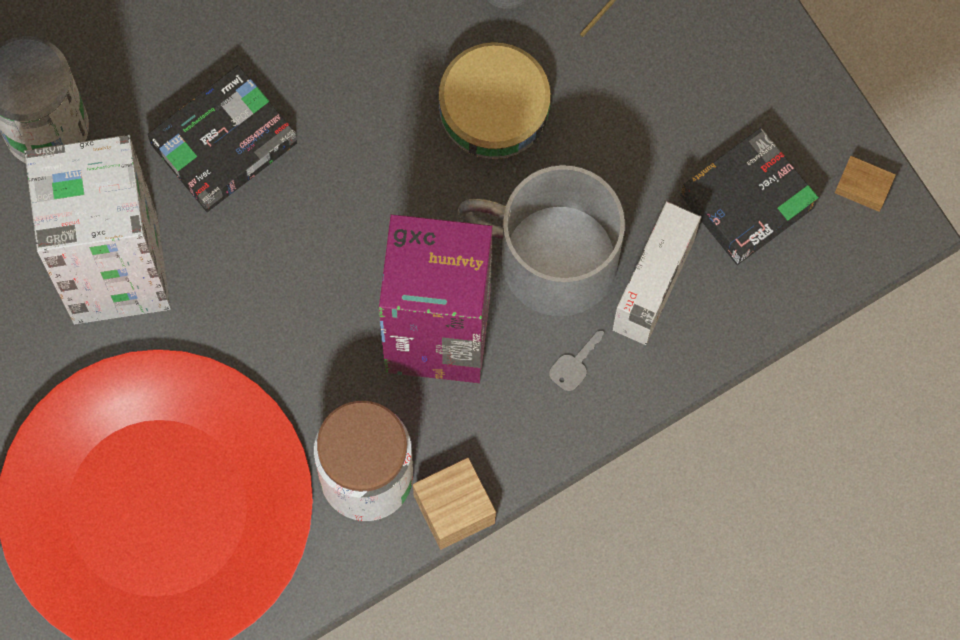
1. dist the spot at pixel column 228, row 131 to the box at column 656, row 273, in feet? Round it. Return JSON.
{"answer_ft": 1}
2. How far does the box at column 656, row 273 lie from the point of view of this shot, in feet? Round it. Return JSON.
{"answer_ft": 7}
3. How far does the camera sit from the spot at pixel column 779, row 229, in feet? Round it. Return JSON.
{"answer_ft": 8}
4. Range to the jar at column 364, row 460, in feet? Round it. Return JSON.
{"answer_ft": 7}
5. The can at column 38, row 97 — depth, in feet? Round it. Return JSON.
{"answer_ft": 7}
